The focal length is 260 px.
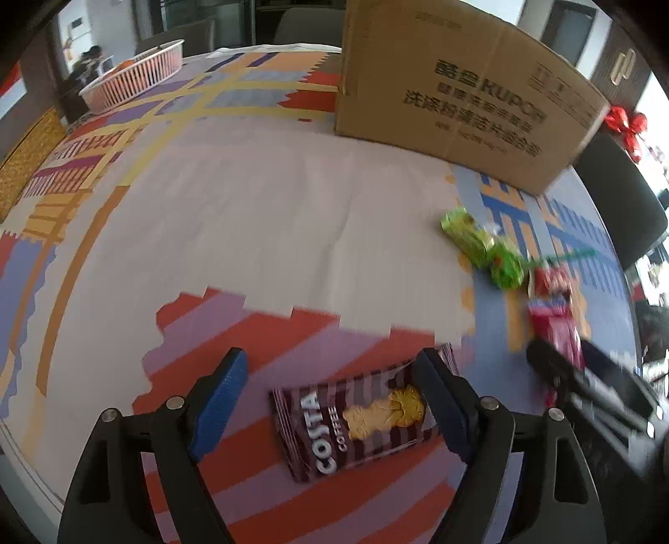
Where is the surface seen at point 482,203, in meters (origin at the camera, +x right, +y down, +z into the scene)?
(0.128, -0.069, 0.183)

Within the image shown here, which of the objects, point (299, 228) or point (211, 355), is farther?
point (299, 228)

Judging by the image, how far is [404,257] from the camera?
0.495 ft

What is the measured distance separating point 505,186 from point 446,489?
25.8cm

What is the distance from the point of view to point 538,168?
0.167 m

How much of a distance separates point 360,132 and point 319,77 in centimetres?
19.3

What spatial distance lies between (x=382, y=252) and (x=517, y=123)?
16.7 cm

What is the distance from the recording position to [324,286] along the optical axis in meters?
0.139

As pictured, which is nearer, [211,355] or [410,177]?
[211,355]

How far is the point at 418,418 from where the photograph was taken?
0.362ft

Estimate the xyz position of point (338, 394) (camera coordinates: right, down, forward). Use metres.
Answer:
(0.003, 0.052, 0.114)

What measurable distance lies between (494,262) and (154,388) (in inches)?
8.38

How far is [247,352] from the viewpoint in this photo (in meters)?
0.120

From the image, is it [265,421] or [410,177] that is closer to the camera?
[265,421]

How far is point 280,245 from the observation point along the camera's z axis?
0.148 meters

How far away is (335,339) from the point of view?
0.127m

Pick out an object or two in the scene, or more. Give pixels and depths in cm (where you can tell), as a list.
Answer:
- striped Costa Coffee biscuit pack (356, 423): 10.8 cm
- magenta bag (554, 322)
- green sweets (485, 247): 14.3 cm
- pink-white slatted basket (134, 75)

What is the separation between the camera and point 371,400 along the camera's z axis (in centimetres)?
11.3
